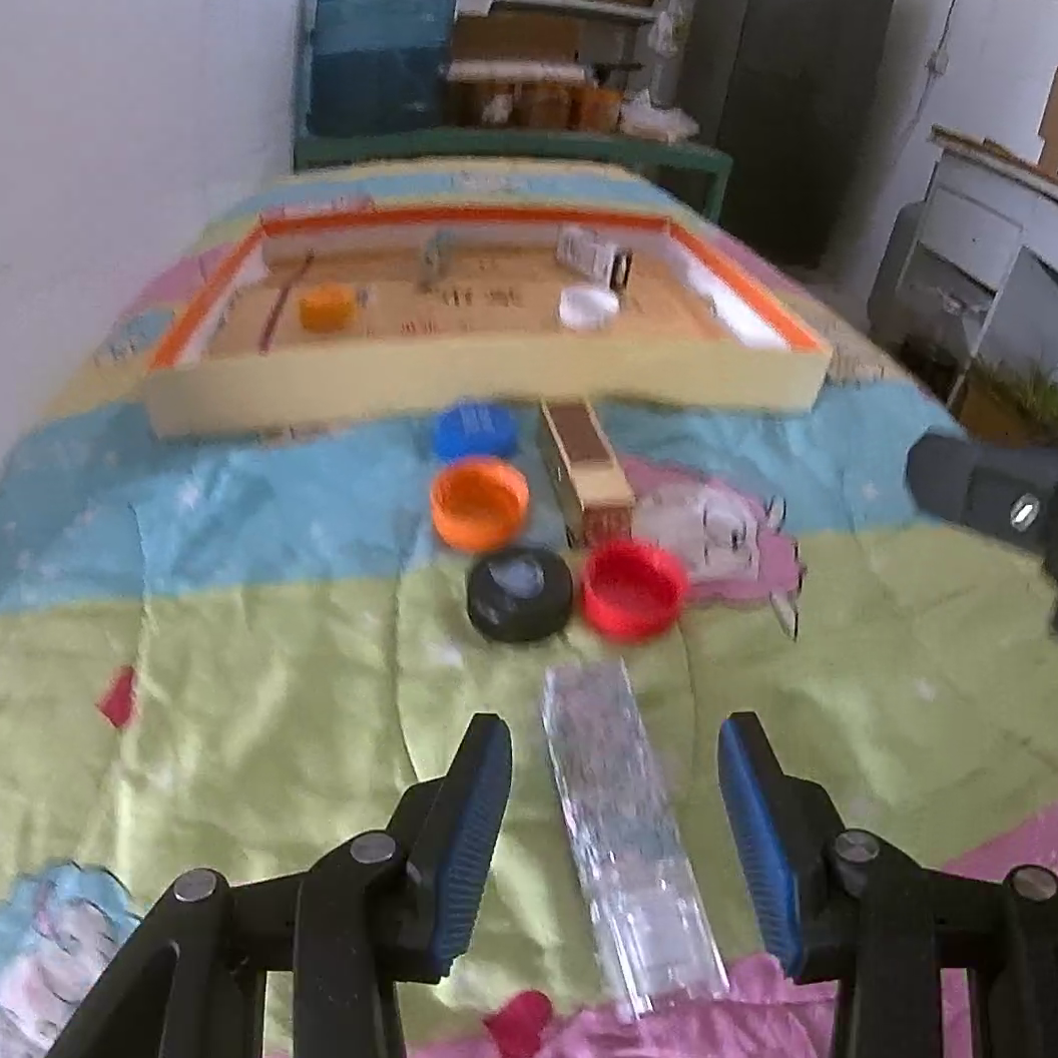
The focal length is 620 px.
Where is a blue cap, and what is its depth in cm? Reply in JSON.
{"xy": [476, 430], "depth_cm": 20.6}
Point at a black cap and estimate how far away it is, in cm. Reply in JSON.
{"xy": [519, 592], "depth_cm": 16.2}
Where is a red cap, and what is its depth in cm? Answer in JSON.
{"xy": [633, 587], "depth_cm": 18.4}
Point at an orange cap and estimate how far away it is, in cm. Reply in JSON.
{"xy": [478, 500], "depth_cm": 19.6}
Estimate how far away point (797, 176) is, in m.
1.862
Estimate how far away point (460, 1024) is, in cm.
9.6
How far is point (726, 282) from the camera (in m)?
0.342
